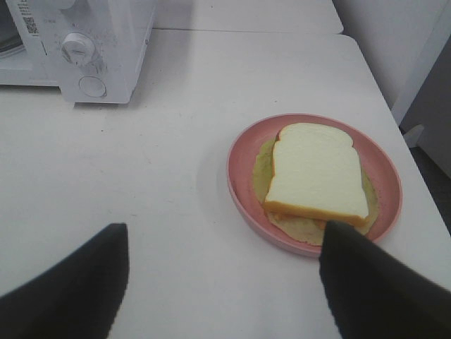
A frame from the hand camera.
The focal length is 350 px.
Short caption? Bread on a pink plate
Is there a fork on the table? No, there is no fork in view.
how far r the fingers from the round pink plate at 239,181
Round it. Approx. 12 inches
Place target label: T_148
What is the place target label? T_148
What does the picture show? A slice of white bread sits on top of other food on a round pink plate, on a white surface with a grey appliance behind and dark gripper fingers in front.
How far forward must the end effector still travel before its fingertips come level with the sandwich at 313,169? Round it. Approx. 10 inches
